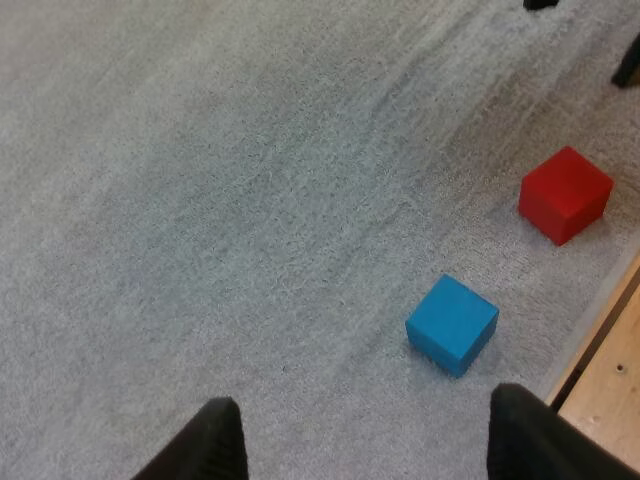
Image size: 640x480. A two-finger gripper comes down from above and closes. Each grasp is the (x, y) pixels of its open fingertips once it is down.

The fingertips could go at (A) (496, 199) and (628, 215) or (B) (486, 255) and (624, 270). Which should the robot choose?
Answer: A

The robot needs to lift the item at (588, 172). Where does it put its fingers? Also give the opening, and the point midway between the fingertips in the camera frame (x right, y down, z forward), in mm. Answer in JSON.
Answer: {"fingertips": [[492, 207], [631, 201]], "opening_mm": 88, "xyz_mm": [153, -31, 412]}

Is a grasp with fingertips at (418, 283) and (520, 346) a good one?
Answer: Yes

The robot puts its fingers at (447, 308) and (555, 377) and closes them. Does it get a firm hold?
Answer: No

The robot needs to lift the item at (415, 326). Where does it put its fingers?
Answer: [[412, 305], [495, 362]]

